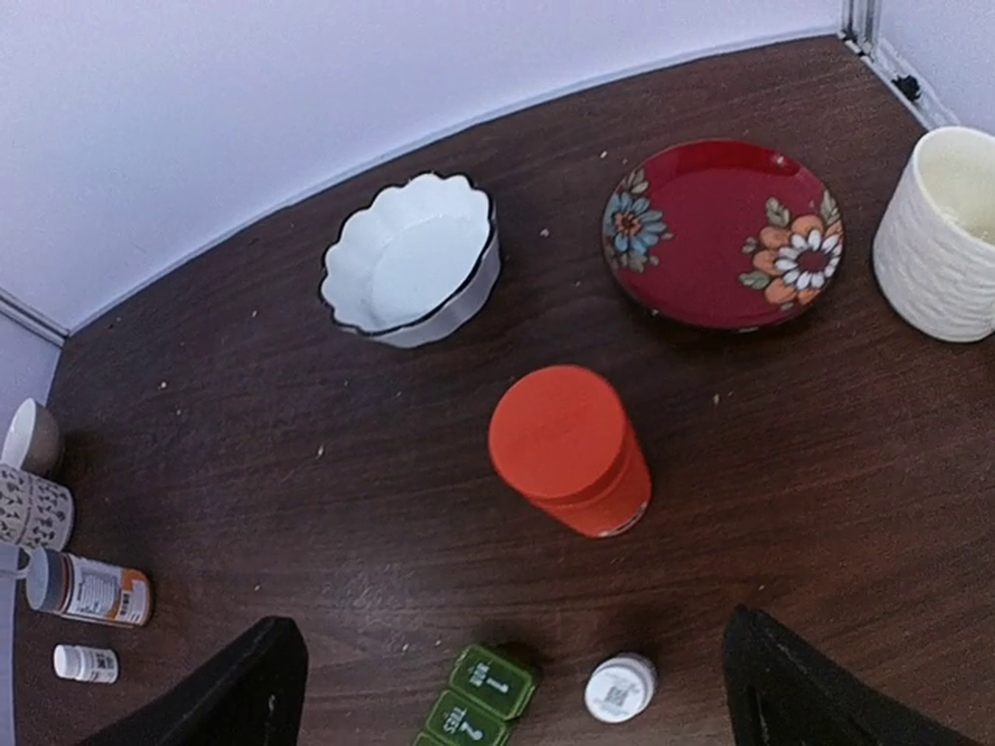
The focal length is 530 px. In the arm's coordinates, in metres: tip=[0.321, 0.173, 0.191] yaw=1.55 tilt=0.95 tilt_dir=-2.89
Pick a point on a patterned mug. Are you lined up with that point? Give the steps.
Patterned mug: at (935, 244)
Spot straight below the gripper: (638, 630)
Gap right in the picture ≈ 0.186 m
Gap up in the picture ≈ 0.151 m
Picture right, in the arm's axes = (cos(yaw), sin(yaw)) = (cos(1.55), sin(1.55)) = (0.021, 1.000)
Picture up, in the arm's axes = (-sin(yaw), cos(yaw)) = (-1.000, 0.021)
Move = gap right * picture right + gap up * picture up = 0.186 * (0.021, 1.000) + 0.151 * (-1.000, 0.021) = (-0.147, 0.189) m
Target = tip + move = (0.321, 0.173) + (-0.147, 0.189) = (0.174, 0.362) m
Distance to move = sqrt((-0.147)^2 + 0.189^2) = 0.239 m
Lined up (within 0.02 m)? 0.239 >= 0.02, so no
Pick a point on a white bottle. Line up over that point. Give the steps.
White bottle: at (619, 692)
Spot straight below the gripper: (638, 630)
Gap right in the picture ≈ -0.002 m
Gap up in the picture ≈ -0.026 m
Picture right, in the arm's axes = (cos(yaw), sin(yaw)) = (cos(1.55), sin(1.55)) = (0.021, 1.000)
Picture up, in the arm's axes = (-sin(yaw), cos(yaw)) = (-1.000, 0.021)
Move = gap right * picture right + gap up * picture up = -0.002 * (0.021, 1.000) + (-0.026) * (-1.000, 0.021) = (0.026, -0.003) m
Target = tip + move = (0.321, 0.173) + (0.026, -0.003) = (0.347, 0.170) m
Distance to move = sqrt(0.026^2 + (-0.003)^2) = 0.026 m
Lined up before the move (within 0.02 m)? 0.026 >= 0.02, so no
